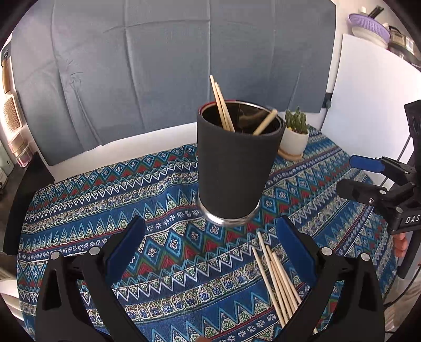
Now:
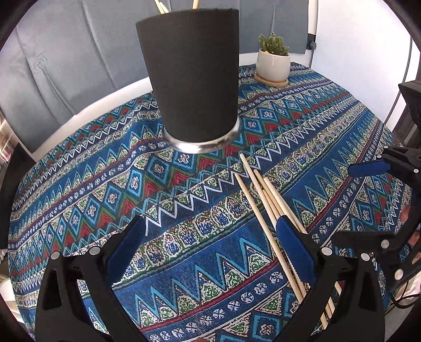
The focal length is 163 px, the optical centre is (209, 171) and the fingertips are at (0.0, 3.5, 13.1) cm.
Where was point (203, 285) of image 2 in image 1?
[223, 320]
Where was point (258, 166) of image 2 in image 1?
[269, 242]
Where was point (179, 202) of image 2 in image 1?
[211, 265]
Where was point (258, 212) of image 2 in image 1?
[265, 276]
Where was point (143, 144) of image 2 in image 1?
[180, 210]
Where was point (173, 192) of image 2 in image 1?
[206, 257]
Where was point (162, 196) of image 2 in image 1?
[199, 260]
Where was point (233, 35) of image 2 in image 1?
[273, 153]
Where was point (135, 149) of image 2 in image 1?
[173, 213]
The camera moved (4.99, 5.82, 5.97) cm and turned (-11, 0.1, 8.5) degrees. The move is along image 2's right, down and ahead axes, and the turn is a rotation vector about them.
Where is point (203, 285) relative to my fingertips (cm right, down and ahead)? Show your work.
Match in image 1: (223, 320)
Lens distortion: too large to triangulate
Depth by eye ≈ 11.8 cm
Right of the camera ≈ -0.6 cm
Down from the camera ≈ 10.1 cm
From the fingertips = (right, down, depth) - fingertips = (-0.6, 10.1, 11.8) - (0.0, 3.5, 13.1) = (-0.6, 6.6, -1.3) cm
Between the fingers? no
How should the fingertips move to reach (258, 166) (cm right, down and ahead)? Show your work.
Match in image 1: (269, 242)
Lens distortion: too large to triangulate
Depth by eye ≈ 18.5 cm
Right of the camera = (x - centre x) × depth / focal length = (258 - 209) × 18.5 / 163 = 5.6 cm
Down from the camera = (y - centre y) × depth / focal length = (166 - 171) × 18.5 / 163 = -0.6 cm
From the fingertips = (right, down, depth) - fingertips = (5.6, -0.6, 18.5) - (0.0, 3.5, 13.1) = (5.6, -4.1, 5.4) cm
Between the fingers? no
